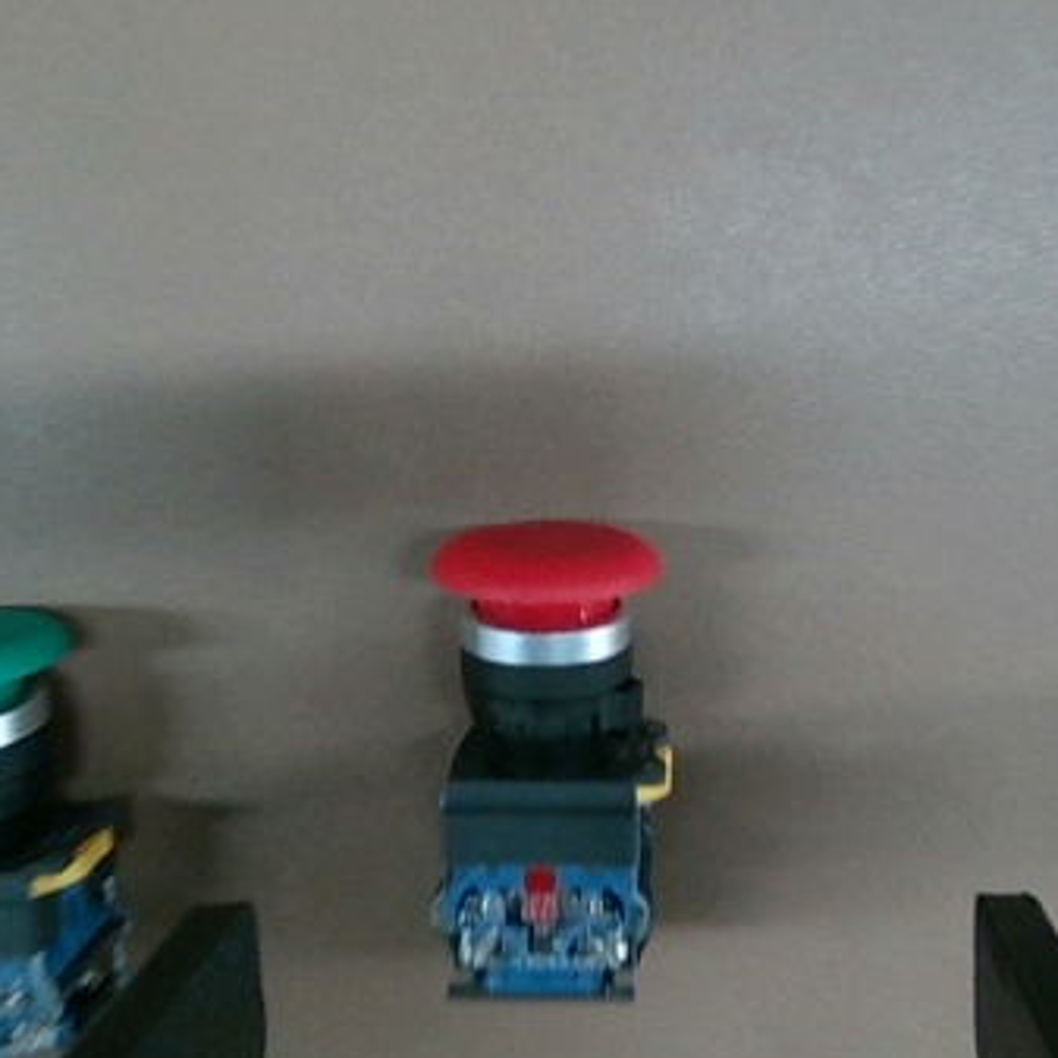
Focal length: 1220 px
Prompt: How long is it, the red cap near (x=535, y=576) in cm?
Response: Around 3.7 cm long.

